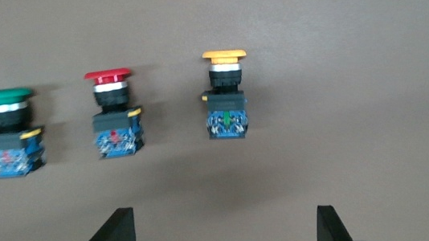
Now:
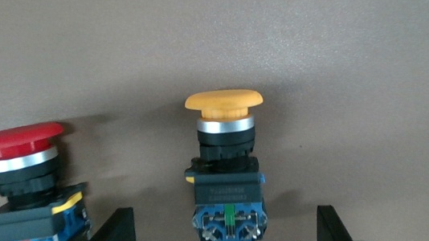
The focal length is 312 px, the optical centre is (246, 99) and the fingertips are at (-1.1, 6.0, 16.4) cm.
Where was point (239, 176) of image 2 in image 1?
[232, 96]
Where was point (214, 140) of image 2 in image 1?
[218, 75]
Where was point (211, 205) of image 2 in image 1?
[216, 112]
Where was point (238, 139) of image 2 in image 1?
[232, 75]
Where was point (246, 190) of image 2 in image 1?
[235, 103]
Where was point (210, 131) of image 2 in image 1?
[216, 70]
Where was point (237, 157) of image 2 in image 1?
[231, 85]
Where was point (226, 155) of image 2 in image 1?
[225, 84]
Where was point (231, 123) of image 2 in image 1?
[228, 66]
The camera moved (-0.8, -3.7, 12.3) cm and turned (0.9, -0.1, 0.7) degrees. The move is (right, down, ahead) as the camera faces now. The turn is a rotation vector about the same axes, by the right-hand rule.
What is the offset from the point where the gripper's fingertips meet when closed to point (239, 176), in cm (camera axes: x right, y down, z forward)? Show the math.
In image 1: (232, 96)
Lens distortion: small
Without the rotation = (232, 96) rotated by (-0.9, 0.1, -0.7) degrees = (233, 101)
Shift in y = 101 - 176 = -75 px
Pixels from centre = 101 - 99 = 2 px
Depth = (focal length · move down - pixels from centre · move ahead) / shift = (312 · (-3.7) - 2 · 12.3) / (-75) = (-1154.4 - 24.6) / (-75) = -1179 / (-75) = 15.7 cm
Right of the camera = (x - centre x) · depth / focal length = (239 - 246) · 15.7 / 312 = -0.4 cm
Down from the camera = (y - centre y) · depth / focal length = (176 - 99) · 15.7 / 312 = 3.9 cm
Offset = (right, down, depth) - fingertips = (-0.4, 3.9, 15.7) - (-1.1, 6.0, 16.4) = (0.7, -2.1, -0.7) cm
Is that point where the fingertips would close? no
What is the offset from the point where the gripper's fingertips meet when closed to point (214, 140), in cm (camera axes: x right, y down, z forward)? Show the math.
In image 1: (218, 75)
Lens distortion: small
Without the rotation = (218, 75) rotated by (-0.9, 0.1, -0.7) degrees = (218, 80)
Shift in y = 80 - 140 = -60 px
Pixels from centre = 80 - 99 = -19 px
Depth = (focal length · move down - pixels from centre · move ahead) / shift = (312 · (-3.7) - (-19) · 12.3) / (-60) = (-1154.4 - (-233.7)) / (-60) = -920.7 / (-60) = 15.3 cm
Right of the camera = (x - centre x) · depth / focal length = (214 - 246) · 15.3 / 312 = -1.6 cm
Down from the camera = (y - centre y) · depth / focal length = (140 - 99) · 15.3 / 312 = 2.0 cm
Offset = (right, down, depth) - fingertips = (-1.6, 2.0, 15.3) - (-1.1, 6.0, 16.4) = (-0.5, -4.0, -1.1) cm
Is that point where the fingertips would close? no
